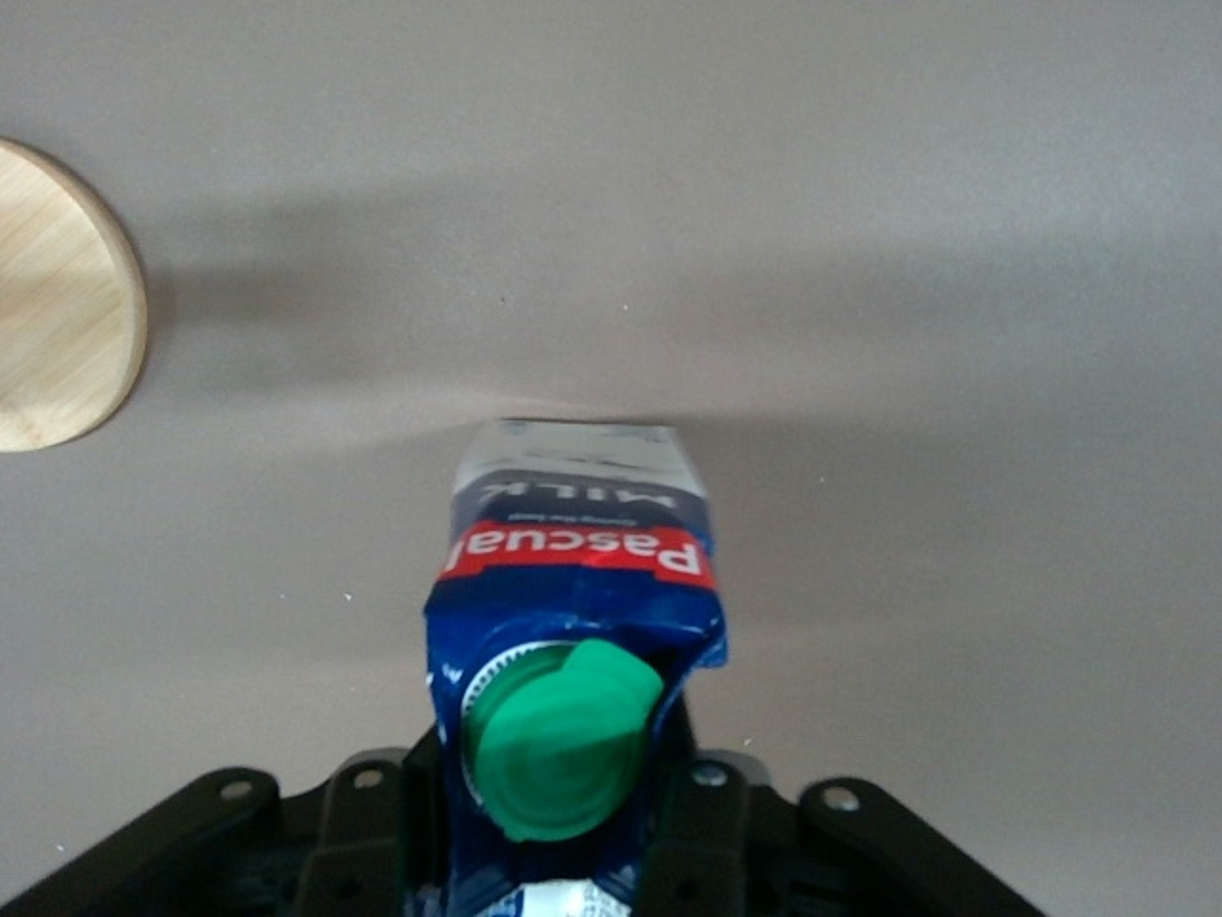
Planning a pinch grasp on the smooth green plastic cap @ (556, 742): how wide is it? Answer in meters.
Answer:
about 0.029 m
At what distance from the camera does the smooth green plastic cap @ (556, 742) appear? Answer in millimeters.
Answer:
about 113 mm
